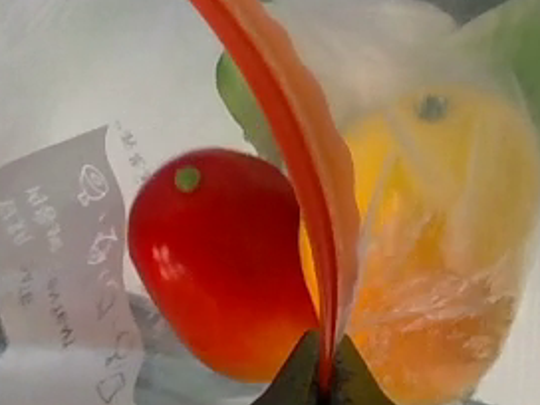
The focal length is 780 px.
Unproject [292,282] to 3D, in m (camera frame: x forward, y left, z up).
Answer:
(0.213, -0.006, -0.021)

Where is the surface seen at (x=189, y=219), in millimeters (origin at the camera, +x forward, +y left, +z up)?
(213, 21, -4)

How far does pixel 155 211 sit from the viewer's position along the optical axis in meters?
0.21

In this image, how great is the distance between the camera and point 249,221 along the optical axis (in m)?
0.21

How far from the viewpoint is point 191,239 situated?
0.694 ft

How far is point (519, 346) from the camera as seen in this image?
1.214ft

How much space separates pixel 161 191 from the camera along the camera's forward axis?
214 millimetres

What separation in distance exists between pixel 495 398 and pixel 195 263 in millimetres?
235

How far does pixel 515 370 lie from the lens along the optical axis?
375 millimetres

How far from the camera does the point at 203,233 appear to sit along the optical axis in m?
0.21

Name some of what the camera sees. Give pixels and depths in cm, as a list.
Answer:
- red pepper (217,261): 21.1 cm

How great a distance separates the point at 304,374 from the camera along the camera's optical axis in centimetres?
12.6
